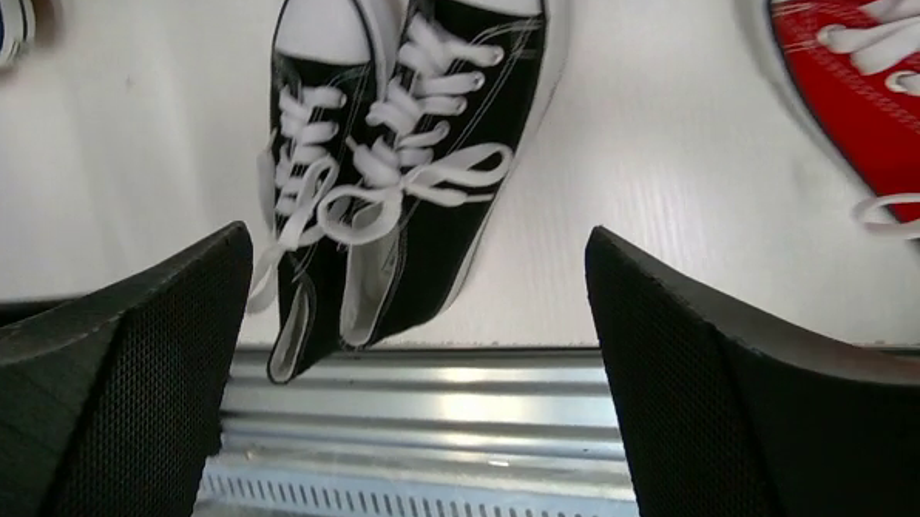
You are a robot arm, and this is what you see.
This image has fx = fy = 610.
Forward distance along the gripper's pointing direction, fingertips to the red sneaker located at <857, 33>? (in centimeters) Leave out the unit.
11.6
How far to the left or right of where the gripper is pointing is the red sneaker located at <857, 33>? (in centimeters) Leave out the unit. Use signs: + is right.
17.5
